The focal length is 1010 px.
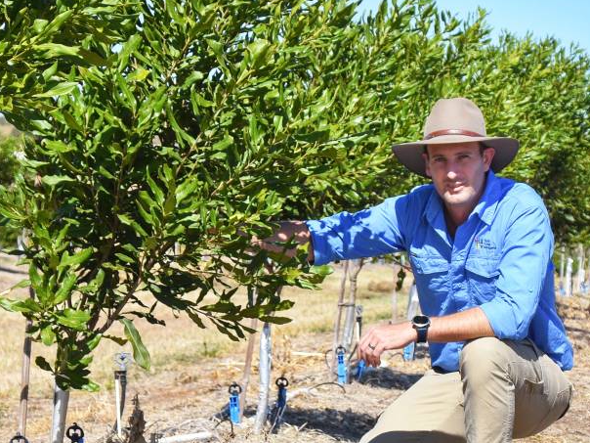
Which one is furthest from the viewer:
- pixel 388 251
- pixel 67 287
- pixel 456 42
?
pixel 456 42

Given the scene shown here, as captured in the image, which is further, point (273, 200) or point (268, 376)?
point (268, 376)

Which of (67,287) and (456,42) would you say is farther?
(456,42)

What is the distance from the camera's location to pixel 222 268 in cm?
541

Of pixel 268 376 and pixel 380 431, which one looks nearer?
pixel 380 431

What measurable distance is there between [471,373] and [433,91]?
5.87 m

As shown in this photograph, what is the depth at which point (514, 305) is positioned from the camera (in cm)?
464

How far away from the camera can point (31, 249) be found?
194 inches

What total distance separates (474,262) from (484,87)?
6256 mm

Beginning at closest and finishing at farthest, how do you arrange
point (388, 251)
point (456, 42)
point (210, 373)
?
1. point (388, 251)
2. point (456, 42)
3. point (210, 373)

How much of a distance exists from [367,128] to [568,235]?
15.4 m

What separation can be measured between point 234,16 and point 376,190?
4421 mm

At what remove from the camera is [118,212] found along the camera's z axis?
509 cm

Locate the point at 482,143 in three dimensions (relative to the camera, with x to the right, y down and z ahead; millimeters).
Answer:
(932, -389, 4959)

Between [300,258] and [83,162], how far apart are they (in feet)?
3.83

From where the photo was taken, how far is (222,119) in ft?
17.4

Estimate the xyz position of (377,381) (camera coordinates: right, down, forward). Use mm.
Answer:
(994, 1924, 12079)

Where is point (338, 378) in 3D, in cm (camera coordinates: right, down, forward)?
(49, 176, 1126)

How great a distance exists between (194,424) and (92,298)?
3.66 m

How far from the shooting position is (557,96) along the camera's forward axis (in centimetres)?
1711

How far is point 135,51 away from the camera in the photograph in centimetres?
522

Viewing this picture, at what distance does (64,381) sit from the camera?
4.85m

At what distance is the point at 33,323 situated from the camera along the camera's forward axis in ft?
16.9
